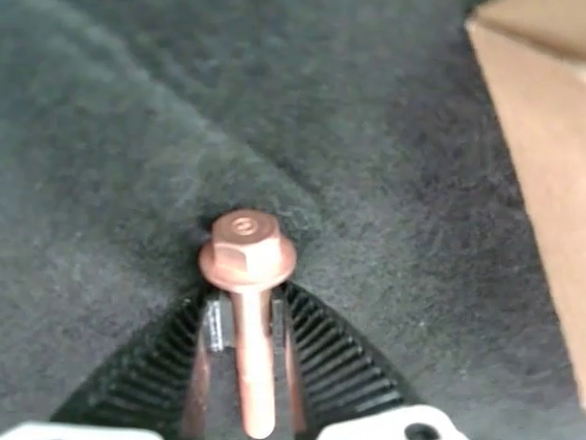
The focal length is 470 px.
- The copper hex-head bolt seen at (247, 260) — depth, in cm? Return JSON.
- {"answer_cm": 11}
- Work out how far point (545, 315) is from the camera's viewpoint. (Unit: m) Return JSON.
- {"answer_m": 0.15}
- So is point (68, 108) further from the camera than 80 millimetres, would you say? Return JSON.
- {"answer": true}
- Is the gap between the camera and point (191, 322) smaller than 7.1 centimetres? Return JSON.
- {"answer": false}
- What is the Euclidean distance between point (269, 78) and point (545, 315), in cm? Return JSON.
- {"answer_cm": 12}
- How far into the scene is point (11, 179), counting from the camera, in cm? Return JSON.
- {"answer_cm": 11}
